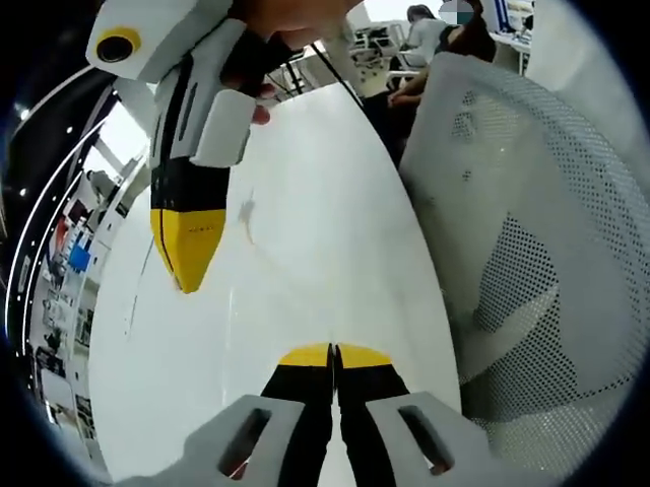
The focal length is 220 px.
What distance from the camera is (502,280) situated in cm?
13.2

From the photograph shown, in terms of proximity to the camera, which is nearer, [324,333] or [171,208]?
[171,208]

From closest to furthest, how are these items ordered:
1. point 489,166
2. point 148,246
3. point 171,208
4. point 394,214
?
point 171,208 → point 489,166 → point 394,214 → point 148,246

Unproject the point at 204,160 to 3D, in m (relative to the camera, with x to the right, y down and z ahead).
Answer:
(-0.048, -0.032, 0.067)

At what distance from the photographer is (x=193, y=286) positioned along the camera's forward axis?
0.305ft

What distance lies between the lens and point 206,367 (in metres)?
0.201

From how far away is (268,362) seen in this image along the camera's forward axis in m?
0.187

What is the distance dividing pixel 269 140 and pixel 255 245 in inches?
11.41

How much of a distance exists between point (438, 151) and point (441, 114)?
43 mm

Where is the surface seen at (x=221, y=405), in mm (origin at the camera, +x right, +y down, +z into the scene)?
(-125, 184, 171)

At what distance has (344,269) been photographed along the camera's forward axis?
0.216 meters

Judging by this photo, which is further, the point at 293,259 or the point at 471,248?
the point at 293,259

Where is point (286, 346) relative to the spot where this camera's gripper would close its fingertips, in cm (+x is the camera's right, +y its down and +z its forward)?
(-4.1, 4.9, 6.7)

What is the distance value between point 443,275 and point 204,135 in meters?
0.219

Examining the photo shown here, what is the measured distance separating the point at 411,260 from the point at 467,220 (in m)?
0.068

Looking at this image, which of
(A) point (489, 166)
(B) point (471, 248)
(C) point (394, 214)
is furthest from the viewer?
(C) point (394, 214)

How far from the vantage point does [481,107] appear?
0.422 feet

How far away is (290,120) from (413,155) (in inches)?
14.43

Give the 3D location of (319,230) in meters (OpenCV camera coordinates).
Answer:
(-0.014, -0.016, 0.252)

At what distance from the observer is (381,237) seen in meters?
0.221

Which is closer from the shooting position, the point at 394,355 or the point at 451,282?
the point at 394,355

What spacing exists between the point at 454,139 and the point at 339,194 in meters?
0.156

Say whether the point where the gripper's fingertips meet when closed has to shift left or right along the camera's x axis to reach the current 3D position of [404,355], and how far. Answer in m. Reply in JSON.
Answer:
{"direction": "right", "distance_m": 0.064}

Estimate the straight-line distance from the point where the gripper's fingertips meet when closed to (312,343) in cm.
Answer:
7.6

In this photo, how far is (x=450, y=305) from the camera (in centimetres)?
17.7

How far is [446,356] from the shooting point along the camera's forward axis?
14.2 cm

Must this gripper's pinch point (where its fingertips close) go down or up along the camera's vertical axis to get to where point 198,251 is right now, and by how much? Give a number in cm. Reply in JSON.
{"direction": "up", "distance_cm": 4.7}
